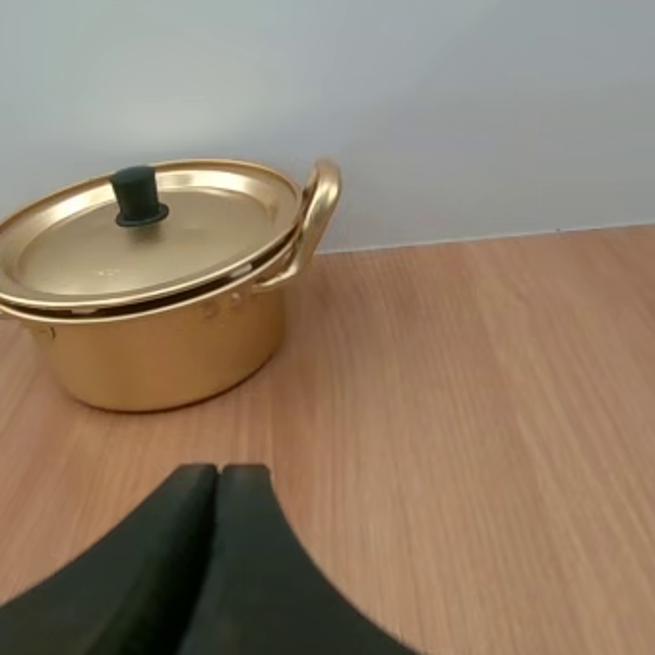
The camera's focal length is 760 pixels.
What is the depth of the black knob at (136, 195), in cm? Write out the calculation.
True size ≈ 2.9 cm
Edge pixels: (129, 167), (144, 225)
Size in the image = √((144 - 129)² + (225 - 167)²) = 60 px
Distance = focal length × true size / size in the image = 760 × 2.9 / 60 = 36.7 cm
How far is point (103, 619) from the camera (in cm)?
6.8
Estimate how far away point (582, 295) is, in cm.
41.2
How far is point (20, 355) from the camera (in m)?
0.435
